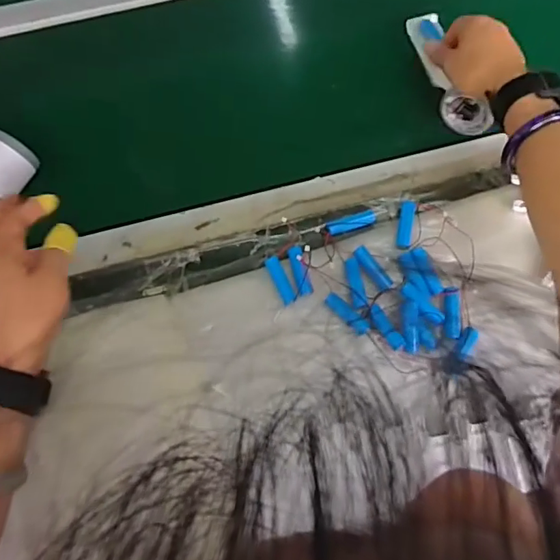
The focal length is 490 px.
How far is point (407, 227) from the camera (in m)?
0.497
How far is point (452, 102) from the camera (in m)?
0.548
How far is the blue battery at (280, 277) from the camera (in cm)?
48.7
